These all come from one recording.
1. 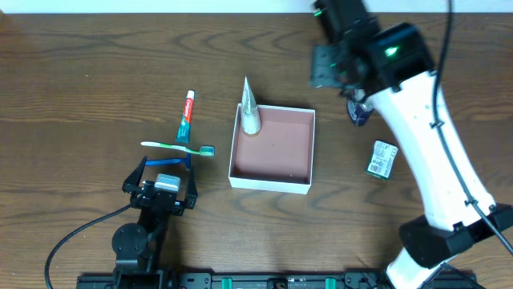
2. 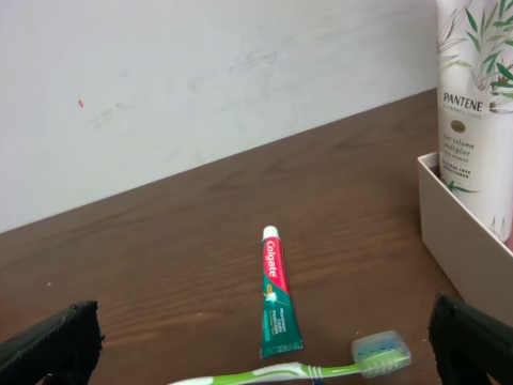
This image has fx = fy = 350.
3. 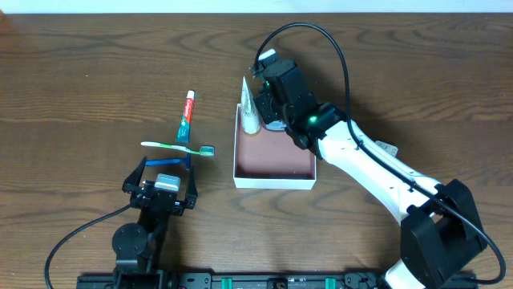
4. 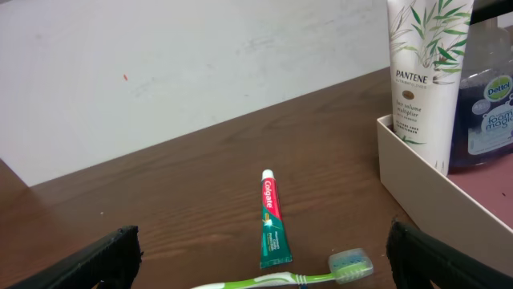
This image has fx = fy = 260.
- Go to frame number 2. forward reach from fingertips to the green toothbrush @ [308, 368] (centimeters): 9.6
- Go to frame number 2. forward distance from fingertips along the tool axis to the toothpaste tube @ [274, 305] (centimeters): 15.3
